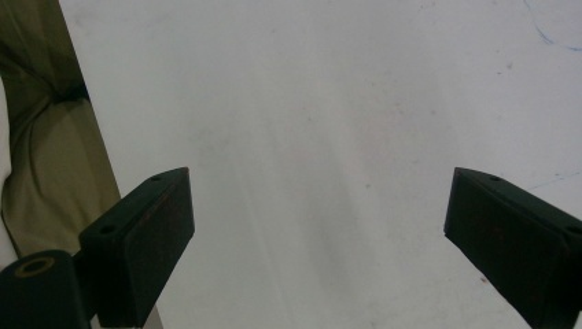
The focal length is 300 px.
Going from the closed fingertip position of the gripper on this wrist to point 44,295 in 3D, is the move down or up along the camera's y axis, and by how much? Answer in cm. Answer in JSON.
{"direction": "down", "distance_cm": 1.6}

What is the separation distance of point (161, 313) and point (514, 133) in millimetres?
265

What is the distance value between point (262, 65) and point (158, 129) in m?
0.085

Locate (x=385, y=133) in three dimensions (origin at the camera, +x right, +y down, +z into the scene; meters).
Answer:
(0.062, -0.020, 0.197)

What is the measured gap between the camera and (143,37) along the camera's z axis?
20.8 cm

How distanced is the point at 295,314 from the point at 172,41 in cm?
20.5

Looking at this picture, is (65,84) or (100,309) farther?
(65,84)

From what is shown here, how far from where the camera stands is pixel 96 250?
0.059 m

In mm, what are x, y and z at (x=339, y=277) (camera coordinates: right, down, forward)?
(33, 75, 197)

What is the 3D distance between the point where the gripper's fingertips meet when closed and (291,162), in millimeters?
89

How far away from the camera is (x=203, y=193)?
0.204 meters

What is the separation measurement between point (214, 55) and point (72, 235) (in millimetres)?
258

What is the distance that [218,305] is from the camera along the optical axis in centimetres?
20.1

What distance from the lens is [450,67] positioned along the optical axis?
0.195 metres

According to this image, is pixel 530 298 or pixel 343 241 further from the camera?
pixel 343 241

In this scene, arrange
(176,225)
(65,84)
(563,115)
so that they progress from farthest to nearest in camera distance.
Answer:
1. (65,84)
2. (563,115)
3. (176,225)

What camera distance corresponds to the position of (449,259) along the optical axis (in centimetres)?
19.3

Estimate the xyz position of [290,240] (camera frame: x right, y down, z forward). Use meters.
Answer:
(0.000, 0.051, 0.200)

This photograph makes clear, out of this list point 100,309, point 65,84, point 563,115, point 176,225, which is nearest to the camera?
point 100,309

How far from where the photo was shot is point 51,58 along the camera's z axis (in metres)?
0.362

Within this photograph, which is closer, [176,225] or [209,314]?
[176,225]

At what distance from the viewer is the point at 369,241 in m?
0.196

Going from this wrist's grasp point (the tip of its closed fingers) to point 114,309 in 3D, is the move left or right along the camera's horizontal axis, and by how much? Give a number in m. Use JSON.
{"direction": "left", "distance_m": 0.047}

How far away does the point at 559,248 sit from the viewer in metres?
0.060

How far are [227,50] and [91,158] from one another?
0.690 ft

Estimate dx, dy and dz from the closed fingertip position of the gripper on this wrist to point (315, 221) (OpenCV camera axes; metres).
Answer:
(0.007, 0.032, 0.086)

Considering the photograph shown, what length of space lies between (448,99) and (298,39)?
0.107 m
